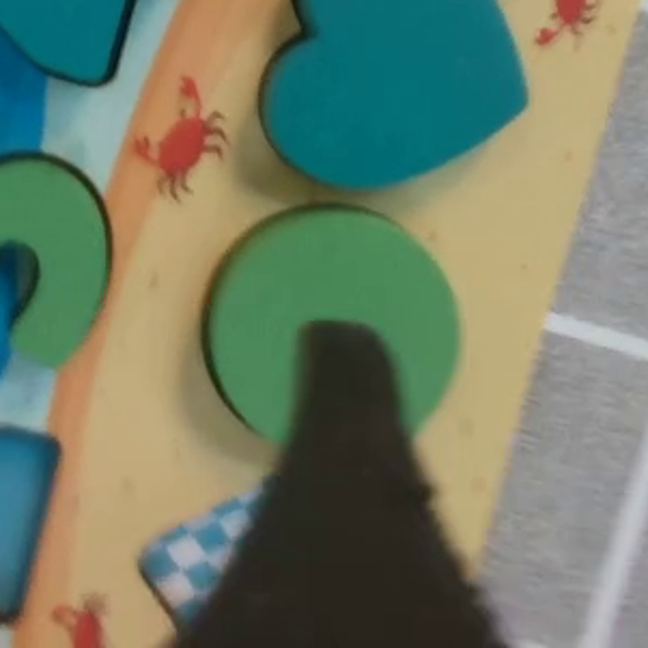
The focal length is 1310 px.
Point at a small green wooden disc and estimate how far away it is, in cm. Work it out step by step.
Position in the image: (317, 261)
Endpoints: (205, 330), (456, 310)
Apparent size = √((456 − 205)² + (330 − 310)²) = 252 px
Actual size ≈ 3.4 cm
Depth = focal length × actual size / apparent size = 1310 × 3.4 / 252 = 17.7 cm
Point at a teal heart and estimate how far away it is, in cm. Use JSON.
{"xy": [403, 76], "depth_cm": 17.1}
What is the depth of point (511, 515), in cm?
19.8
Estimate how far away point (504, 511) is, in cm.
19.7
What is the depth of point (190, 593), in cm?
18.5
